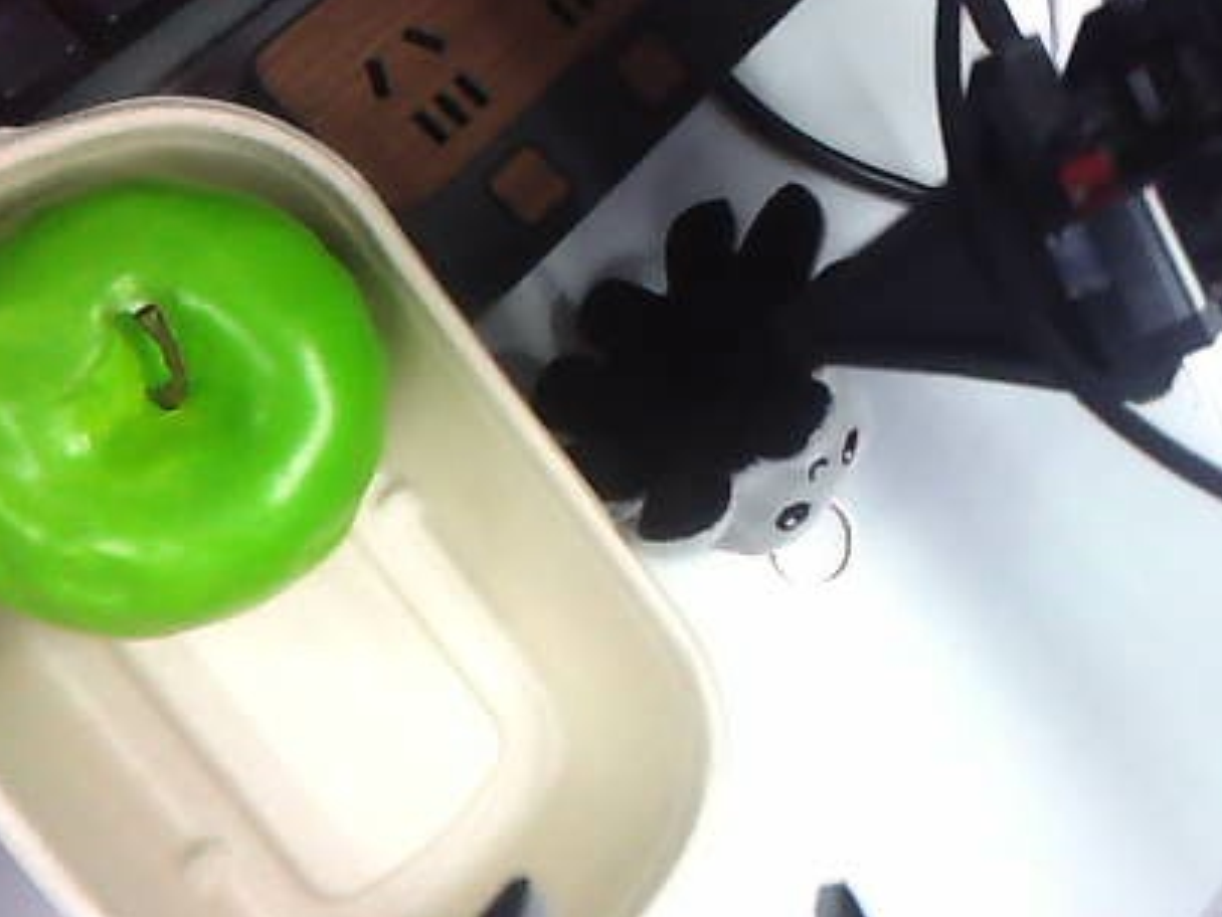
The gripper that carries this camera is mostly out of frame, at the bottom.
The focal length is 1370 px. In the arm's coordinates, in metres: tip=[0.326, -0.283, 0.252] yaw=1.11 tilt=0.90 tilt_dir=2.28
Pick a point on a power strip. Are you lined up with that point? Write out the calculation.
Power strip: at (529, 37)
Where the gripper would land, going straight down: (288, 809)
Offset right in the picture: about 0.025 m
Offset up in the picture: about 0.164 m
Picture right, in the arm's axes = (cos(yaw), sin(yaw)) = (cos(1.11), sin(1.11)) = (0.445, 0.896)
Picture up, in the arm's axes = (-sin(yaw), cos(yaw)) = (-0.896, 0.445)
Move = offset right * picture right + offset up * picture up = 0.025 * (0.445, 0.896) + 0.164 * (-0.896, 0.445) = (-0.136, 0.095) m
New position = tip + move = (0.326, -0.283) + (-0.136, 0.095) = (0.190, -0.188) m
Length of the move = sqrt((-0.136)^2 + 0.095^2) = 0.166 m
Lined up (within 0.02 m)? 0.166 >= 0.02, so no
